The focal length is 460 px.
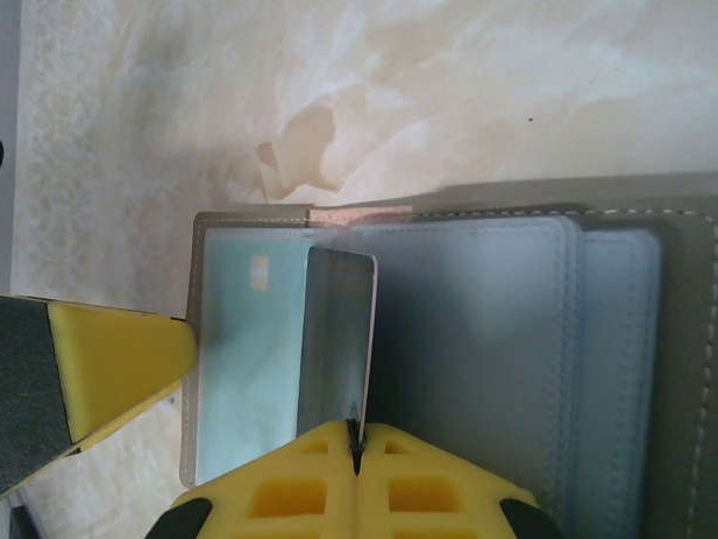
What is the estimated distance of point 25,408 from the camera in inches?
4.32

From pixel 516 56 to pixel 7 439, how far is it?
0.14 metres

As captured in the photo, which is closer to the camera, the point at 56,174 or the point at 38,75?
the point at 56,174

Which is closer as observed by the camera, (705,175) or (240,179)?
(705,175)

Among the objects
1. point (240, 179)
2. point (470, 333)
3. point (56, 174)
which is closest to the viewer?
point (470, 333)

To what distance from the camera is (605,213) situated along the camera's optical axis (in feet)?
0.27

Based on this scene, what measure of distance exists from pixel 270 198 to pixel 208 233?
0.099 feet

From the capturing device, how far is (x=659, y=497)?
7.3 cm

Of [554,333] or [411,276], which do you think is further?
[411,276]

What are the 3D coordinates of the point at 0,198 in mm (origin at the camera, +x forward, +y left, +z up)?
(577, 458, 91)

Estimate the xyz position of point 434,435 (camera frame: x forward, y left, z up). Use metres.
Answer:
(0.099, -0.017, -0.036)

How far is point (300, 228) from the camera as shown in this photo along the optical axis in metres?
0.14

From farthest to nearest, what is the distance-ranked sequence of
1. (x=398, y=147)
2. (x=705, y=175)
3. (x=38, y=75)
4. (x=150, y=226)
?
(x=38, y=75) → (x=150, y=226) → (x=398, y=147) → (x=705, y=175)

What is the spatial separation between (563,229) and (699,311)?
2.4 centimetres

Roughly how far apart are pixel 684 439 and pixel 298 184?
4.47 inches

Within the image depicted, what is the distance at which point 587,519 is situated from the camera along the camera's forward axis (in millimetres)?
76

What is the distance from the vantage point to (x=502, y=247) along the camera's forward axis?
8.9cm

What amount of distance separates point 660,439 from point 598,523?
17 mm

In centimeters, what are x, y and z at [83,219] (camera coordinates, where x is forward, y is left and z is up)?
(31.1, 18.9, 3.4)

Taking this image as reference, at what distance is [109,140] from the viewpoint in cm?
27.3

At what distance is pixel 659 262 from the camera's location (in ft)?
0.23

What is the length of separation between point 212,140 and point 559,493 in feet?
0.55

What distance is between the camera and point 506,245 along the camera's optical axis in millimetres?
89
